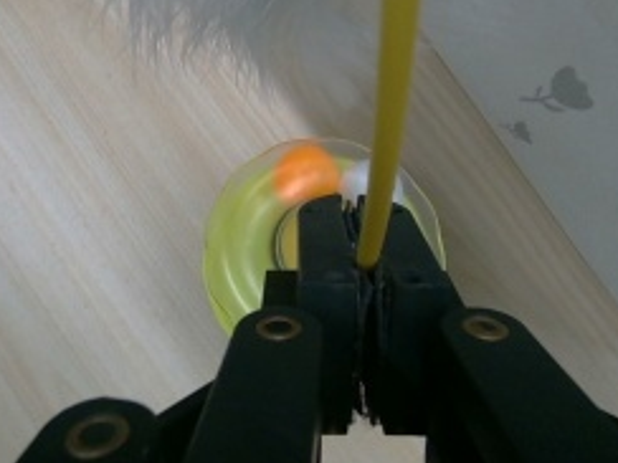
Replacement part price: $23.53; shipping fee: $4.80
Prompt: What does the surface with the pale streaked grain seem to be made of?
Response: It seems to be made of light wood or a wood-look laminate.

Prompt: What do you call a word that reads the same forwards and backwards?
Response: a palindrome

Prompt: Which is the closer of the two, the spot near (246,246) or the surface at (201,307)?
Response: The spot near (246,246).

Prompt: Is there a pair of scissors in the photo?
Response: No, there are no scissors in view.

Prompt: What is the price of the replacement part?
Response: The replacement part costs $23.53.

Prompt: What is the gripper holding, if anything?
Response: a thin yellow stick

Prompt: What's the straight distance from the orange ball near (307,170) over to the spot near (246,246)?
Response: 2.9 cm.

